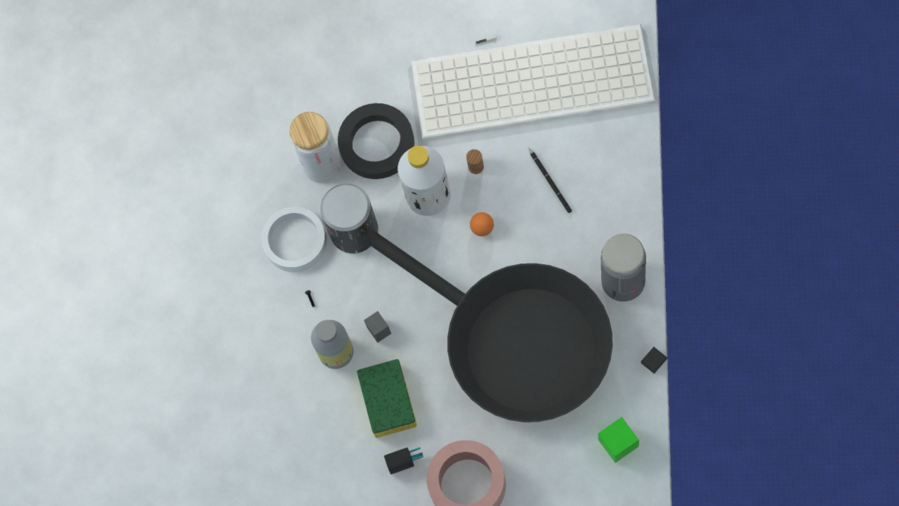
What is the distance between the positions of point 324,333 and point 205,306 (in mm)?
241

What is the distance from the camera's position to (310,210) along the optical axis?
3.10m

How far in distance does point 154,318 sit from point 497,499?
1.954ft

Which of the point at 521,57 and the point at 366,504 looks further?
the point at 521,57

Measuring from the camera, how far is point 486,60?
10.285 feet

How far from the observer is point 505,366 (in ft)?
9.81

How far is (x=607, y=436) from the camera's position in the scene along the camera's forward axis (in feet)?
9.53

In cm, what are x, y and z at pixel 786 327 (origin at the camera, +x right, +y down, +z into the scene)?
(64.1, 14.2, 388.7)

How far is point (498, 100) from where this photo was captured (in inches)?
122.64

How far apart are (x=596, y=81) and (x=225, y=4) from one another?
60.1 cm

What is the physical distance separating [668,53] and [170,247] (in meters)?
1.37

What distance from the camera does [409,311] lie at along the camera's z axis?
9.951 feet

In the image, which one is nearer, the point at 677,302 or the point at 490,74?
the point at 490,74

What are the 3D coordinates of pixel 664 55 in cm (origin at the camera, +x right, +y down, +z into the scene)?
(43.1, -39.4, 408.6)

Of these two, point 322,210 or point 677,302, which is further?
point 677,302

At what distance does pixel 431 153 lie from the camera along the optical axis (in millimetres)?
2970

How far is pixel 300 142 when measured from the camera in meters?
2.98
